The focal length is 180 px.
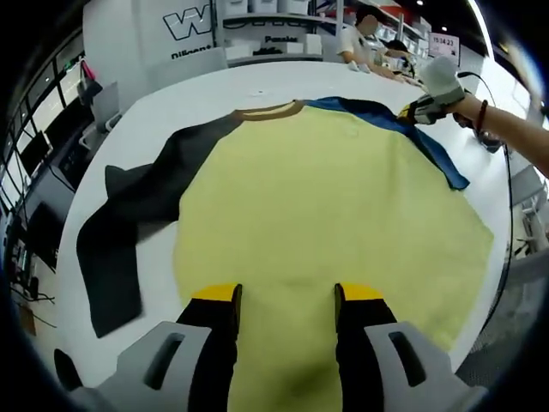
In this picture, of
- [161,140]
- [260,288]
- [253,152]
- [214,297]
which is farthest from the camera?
[161,140]

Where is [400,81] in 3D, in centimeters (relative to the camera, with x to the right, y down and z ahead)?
(78.8, -80.9, 76.8)

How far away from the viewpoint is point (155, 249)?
14.1 cm

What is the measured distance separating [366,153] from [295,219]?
0.475 ft

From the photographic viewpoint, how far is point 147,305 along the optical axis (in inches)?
4.25

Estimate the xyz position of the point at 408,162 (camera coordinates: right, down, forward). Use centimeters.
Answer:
(18.8, -6.3, 20.9)

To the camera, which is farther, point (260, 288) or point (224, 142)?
point (224, 142)

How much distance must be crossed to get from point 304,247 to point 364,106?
0.317m

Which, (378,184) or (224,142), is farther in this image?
(224,142)

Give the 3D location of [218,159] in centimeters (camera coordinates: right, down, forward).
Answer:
(-7.4, -5.8, 21.1)

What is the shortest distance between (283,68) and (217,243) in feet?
2.647

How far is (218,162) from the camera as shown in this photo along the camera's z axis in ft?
0.677

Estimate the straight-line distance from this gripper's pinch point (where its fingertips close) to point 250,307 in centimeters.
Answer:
3.0

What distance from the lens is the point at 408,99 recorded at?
460 millimetres

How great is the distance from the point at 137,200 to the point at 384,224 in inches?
9.42

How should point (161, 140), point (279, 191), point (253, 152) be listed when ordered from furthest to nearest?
point (161, 140)
point (253, 152)
point (279, 191)

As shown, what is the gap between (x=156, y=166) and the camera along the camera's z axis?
0.547 ft

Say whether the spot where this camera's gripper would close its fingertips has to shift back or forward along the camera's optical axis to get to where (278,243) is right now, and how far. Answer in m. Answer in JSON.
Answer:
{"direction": "forward", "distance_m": 0.019}

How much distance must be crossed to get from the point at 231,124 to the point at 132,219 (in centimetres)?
20.5

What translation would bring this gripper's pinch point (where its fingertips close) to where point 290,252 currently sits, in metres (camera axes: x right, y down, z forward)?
(0.012, -0.014, 0.014)

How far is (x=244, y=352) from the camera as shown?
0.092 m

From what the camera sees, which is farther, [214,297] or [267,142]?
[267,142]

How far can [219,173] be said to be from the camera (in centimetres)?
19.4

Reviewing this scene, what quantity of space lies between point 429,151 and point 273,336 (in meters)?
0.343

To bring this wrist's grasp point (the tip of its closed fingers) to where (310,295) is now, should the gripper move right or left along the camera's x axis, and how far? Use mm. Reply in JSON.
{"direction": "right", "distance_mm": 26}

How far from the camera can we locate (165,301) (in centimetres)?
11.3

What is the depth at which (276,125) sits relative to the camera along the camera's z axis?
257 mm
